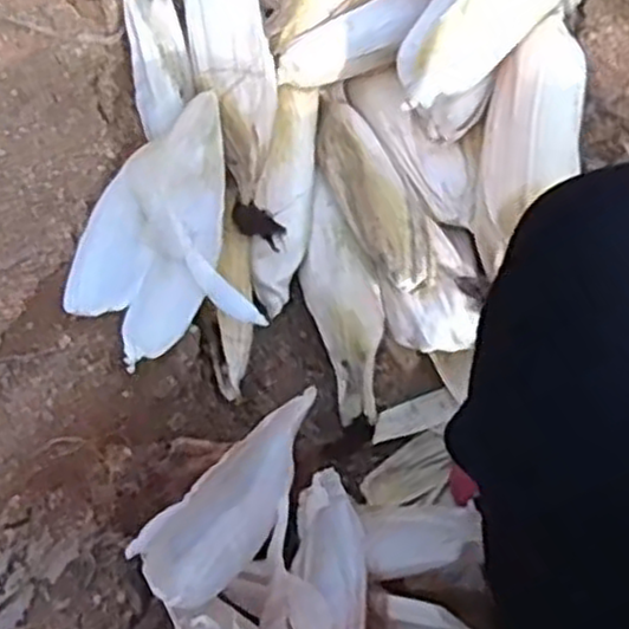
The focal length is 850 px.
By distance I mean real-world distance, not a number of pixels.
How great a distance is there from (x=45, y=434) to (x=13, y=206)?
6.98 inches

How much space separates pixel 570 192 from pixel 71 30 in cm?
46.7

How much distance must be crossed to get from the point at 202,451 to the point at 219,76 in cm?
30.4

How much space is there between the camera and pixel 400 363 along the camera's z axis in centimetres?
79.6

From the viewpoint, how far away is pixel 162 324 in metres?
0.655

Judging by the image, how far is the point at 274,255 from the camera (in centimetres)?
74.1

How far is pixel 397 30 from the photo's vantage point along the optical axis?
0.781 meters

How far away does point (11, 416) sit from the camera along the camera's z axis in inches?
24.34

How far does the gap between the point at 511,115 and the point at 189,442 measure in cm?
37.3

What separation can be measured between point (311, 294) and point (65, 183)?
0.245m

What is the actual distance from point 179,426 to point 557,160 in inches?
14.83

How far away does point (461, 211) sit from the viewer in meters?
0.758

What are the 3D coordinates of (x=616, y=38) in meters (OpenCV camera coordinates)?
(0.263, -0.247, 0.786)

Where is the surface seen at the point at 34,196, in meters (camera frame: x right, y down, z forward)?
(-0.220, -0.092, 0.634)

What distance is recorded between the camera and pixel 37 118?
0.653 m

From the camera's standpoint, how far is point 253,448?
0.643m

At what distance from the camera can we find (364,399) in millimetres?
766

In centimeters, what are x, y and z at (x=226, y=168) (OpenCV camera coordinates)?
(-7.5, -12.3, 69.7)
